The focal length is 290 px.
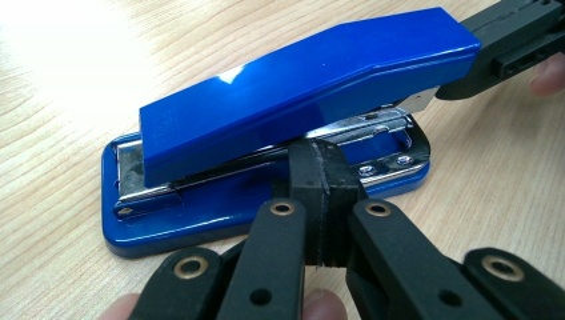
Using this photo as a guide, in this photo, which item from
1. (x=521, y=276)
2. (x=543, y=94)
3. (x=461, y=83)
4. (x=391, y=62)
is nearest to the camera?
(x=521, y=276)

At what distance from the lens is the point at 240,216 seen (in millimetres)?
104

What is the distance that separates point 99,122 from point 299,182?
0.114 m

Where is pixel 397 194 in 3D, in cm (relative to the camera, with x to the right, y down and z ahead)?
(5.0, 1.5, 12.5)

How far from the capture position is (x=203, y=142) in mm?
83

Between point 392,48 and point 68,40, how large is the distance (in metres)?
0.178

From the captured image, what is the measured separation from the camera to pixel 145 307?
4.7cm

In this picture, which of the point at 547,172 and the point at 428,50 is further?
the point at 547,172

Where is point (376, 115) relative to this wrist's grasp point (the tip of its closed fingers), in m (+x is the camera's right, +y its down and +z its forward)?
(0.028, -0.020, 0.006)

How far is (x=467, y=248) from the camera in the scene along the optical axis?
11.6cm

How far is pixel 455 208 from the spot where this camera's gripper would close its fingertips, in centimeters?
7.0

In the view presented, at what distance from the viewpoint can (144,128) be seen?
0.090m

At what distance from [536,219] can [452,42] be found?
0.095m

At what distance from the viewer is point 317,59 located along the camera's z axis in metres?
0.088

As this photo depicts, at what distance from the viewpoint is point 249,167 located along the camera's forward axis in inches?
4.14

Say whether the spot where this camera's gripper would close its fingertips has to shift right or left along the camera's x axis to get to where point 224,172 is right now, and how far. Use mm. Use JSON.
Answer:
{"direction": "left", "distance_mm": 31}

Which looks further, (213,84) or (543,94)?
(543,94)

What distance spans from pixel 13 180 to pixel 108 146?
0.131ft

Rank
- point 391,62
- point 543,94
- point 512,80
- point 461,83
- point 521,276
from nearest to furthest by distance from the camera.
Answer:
point 521,276 < point 391,62 < point 461,83 < point 543,94 < point 512,80

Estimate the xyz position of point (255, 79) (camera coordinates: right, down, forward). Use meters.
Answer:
(-0.009, -0.025, 0.089)

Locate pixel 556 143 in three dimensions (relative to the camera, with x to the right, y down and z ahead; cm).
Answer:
(14.6, -0.9, 15.3)

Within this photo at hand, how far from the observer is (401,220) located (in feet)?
0.196

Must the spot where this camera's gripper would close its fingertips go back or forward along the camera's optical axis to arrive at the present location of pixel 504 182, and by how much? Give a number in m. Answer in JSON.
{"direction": "forward", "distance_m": 0.025}

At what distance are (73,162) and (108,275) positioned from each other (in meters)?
0.053

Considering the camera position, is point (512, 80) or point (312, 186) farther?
point (512, 80)

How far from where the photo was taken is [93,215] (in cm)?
11.0

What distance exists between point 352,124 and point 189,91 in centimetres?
5.9
